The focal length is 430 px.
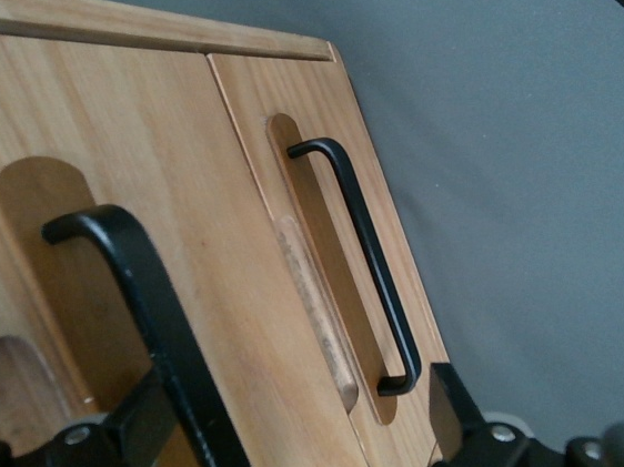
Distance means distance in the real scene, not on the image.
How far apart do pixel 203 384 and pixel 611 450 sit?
100mm

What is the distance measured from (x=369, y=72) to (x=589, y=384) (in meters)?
0.316

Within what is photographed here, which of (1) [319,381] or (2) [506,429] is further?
(1) [319,381]

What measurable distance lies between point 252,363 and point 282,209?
8.8 cm

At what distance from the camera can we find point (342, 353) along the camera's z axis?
263 millimetres

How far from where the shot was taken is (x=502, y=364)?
0.374m

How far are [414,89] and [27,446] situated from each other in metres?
0.322

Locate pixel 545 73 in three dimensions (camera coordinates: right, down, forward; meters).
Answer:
(0.166, -0.114, 0.294)

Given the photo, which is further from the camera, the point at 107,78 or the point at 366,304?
the point at 366,304

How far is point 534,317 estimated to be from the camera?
1.144 feet

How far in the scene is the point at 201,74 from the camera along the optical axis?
0.217 meters

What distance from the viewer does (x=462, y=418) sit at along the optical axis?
104 millimetres

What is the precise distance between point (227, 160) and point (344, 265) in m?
0.109

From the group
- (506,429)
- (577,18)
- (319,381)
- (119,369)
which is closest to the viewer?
(506,429)

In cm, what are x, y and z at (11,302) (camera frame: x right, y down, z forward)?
(-9.1, 2.1, 13.2)

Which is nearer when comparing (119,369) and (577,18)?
(119,369)

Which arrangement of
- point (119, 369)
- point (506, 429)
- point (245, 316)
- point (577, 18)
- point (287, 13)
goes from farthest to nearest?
point (287, 13) → point (577, 18) → point (245, 316) → point (119, 369) → point (506, 429)

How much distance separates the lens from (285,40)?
30.1cm

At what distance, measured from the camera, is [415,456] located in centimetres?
30.3

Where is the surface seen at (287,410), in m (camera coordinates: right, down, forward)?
(-0.012, 0.088, 0.214)

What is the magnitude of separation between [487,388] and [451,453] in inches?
12.72

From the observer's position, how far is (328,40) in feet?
1.178

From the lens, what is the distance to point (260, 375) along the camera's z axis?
0.206 meters
